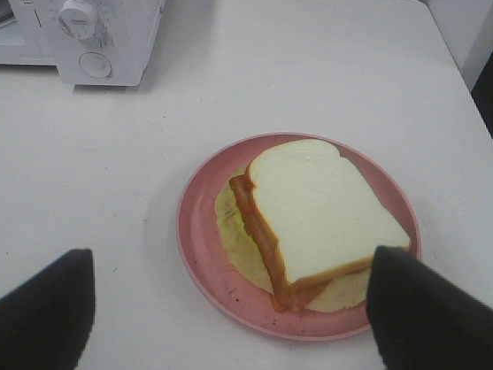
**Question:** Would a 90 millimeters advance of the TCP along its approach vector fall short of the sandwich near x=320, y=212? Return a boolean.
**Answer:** true

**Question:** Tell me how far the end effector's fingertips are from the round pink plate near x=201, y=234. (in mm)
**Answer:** 285

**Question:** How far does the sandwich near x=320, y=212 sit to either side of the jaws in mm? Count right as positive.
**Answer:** 78

